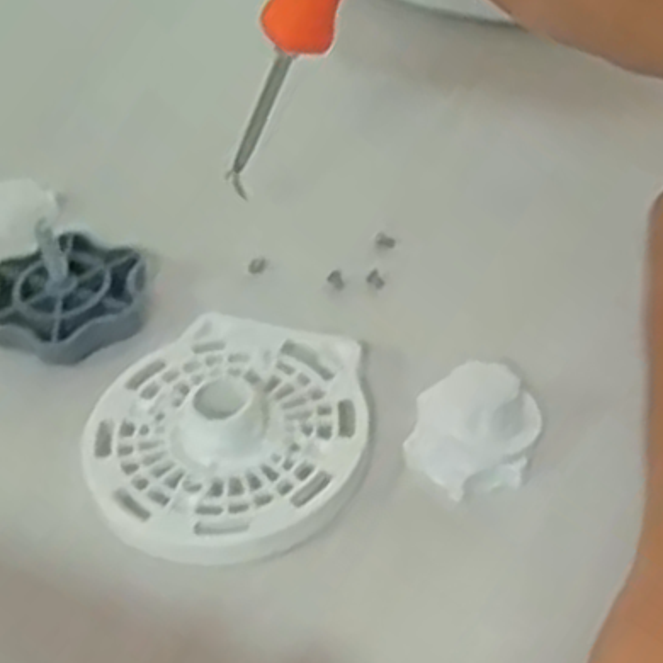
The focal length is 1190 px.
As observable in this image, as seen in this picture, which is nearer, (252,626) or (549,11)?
(549,11)

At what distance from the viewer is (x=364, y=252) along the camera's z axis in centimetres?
59.5

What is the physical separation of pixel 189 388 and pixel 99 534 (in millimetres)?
76

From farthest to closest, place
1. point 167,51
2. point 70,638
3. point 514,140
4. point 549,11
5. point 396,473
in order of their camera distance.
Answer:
point 167,51 → point 514,140 → point 396,473 → point 70,638 → point 549,11

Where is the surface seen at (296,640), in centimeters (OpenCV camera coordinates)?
(-1.3, 11.5, 44.4)

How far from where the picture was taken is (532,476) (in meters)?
0.480

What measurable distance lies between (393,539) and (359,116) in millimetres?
376

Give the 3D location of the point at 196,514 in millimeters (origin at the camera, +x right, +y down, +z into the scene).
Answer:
(-53, 72, 472)

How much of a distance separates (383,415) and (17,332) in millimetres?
175

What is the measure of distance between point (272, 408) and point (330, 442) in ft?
0.101

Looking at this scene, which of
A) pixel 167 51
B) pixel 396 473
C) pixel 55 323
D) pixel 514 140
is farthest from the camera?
pixel 167 51

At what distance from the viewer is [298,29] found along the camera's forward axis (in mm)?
461

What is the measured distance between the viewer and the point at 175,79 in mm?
937

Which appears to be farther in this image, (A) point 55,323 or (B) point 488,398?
(A) point 55,323

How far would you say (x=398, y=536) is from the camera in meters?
0.475

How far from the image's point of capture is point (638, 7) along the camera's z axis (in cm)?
37.2

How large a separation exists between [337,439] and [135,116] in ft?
1.721

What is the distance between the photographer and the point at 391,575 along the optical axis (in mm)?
464

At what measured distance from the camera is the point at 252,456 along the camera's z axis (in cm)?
49.0

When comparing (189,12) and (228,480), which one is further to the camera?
(189,12)

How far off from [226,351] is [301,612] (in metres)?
0.134

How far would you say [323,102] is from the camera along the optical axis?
30.72 inches

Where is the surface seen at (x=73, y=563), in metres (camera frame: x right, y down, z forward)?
(-0.101, 0.092, 0.475)
